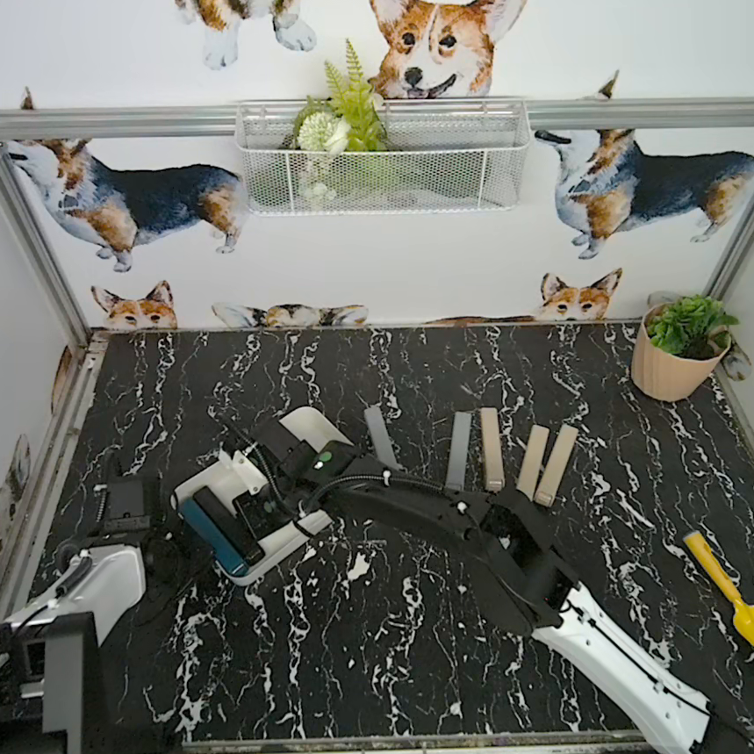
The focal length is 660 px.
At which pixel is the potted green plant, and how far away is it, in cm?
(681, 342), 103.2 cm
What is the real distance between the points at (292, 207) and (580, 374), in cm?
59.3
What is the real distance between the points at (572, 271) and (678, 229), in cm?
18.5
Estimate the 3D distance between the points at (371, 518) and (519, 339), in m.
0.636
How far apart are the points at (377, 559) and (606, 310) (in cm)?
68.6
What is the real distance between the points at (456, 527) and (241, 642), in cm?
39.4
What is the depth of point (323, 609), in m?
0.899
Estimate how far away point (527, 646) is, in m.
0.644
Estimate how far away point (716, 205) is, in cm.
109.6
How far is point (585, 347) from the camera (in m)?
1.218
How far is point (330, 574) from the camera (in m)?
0.930
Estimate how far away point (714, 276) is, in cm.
119.8
